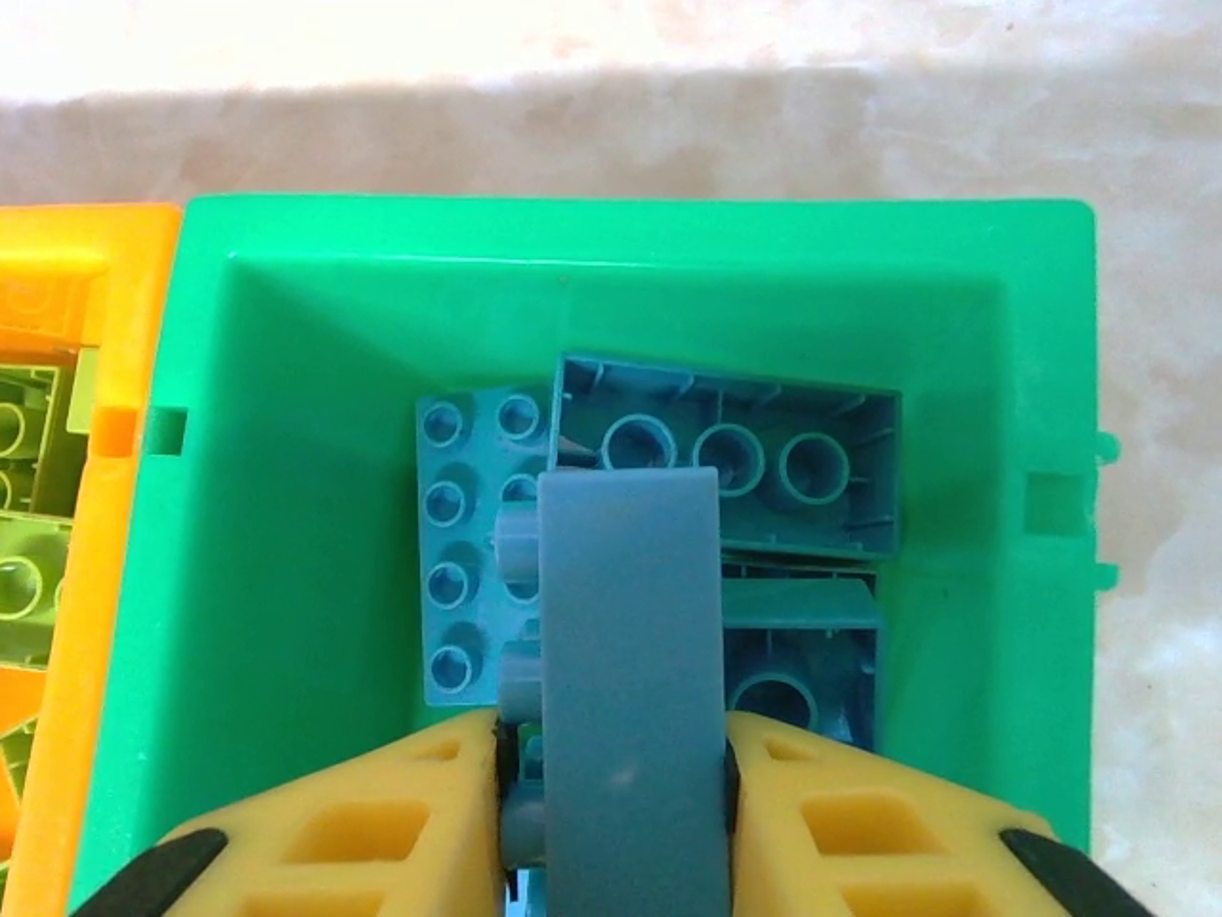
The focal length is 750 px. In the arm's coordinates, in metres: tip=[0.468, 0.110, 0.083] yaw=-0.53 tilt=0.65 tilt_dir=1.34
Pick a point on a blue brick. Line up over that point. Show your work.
Blue brick: pixel (627, 631)
Where the gripper would land: (616, 750)
Gap right in the image ~ 0.005 m
Gap up in the image ~ 0.015 m
Image right, in the arm's axes = (cos(yaw), sin(yaw)) = (cos(-0.53), sin(-0.53)) = (0.863, -0.506)
Image up, in the arm's axes = (-sin(yaw), cos(yaw)) = (0.506, 0.863)
Move = gap right * image right + gap up * image up = 0.005 * (0.863, -0.506) + 0.015 * (0.506, 0.863) = (0.012, 0.010) m
Goal = tip + move = (0.468, 0.110) + (0.012, 0.010) = (0.480, 0.120) m
Distance to move = sqrt(0.012**2 + 0.010**2) = 0.016 m
Lined up before the move (within 0.02 m)? 0.016 < 0.02, so yes
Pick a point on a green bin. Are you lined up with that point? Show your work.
Green bin: pixel (287, 535)
Where the gripper would land: (616, 750)
Gap right in the image ~ -0.056 m
Gap up in the image ~ 0.028 m
Image right, in the arm's axes = (cos(yaw), sin(yaw)) = (cos(-0.53), sin(-0.53)) = (0.863, -0.506)
Image up, in the arm's axes = (-sin(yaw), cos(yaw)) = (0.506, 0.863)
Move = gap right * image right + gap up * image up = -0.056 * (0.863, -0.506) + 0.028 * (0.506, 0.863) = (-0.034, 0.053) m
Goal = tip + move = (0.468, 0.110) + (-0.034, 0.053) = (0.434, 0.163) m
Distance to move = sqrt((-0.034)**2 + 0.053**2) = 0.063 m
Lined up (within 0.02 m)? 0.063 >= 0.02, so no
